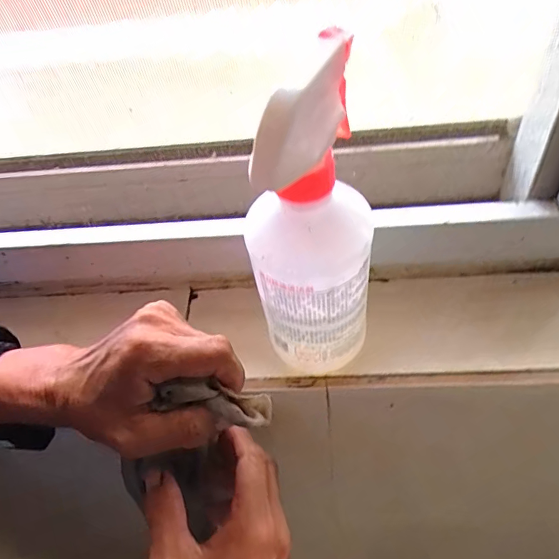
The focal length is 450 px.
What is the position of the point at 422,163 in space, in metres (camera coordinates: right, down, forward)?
(0.120, -0.098, 0.380)

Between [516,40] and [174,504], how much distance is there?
409 mm

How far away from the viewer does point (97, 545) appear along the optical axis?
118.5 centimetres

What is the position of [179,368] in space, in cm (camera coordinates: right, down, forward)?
(-5.7, 5.1, 25.6)

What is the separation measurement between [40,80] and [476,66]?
0.315 metres

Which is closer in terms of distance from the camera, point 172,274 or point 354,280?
point 354,280

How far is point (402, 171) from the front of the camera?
1.274 feet

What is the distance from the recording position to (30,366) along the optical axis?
298mm

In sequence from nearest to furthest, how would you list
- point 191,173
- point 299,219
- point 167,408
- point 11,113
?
point 299,219 < point 167,408 < point 11,113 < point 191,173

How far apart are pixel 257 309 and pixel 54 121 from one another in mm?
213

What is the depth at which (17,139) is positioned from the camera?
1.206 feet

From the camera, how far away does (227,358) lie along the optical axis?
0.871ft

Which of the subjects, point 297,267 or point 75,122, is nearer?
point 297,267

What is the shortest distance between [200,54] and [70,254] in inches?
7.45

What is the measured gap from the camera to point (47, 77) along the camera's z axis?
26.1 cm

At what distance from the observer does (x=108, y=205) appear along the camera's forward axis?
1.381ft

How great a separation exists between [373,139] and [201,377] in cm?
24.0

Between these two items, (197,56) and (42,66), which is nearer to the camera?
(42,66)

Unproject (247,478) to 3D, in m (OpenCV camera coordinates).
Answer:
(-0.020, 0.125, 0.282)

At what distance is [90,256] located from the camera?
36.3cm

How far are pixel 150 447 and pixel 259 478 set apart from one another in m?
0.071

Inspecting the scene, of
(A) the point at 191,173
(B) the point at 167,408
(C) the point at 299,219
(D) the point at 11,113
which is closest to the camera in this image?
(C) the point at 299,219

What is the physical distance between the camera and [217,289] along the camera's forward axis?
390mm
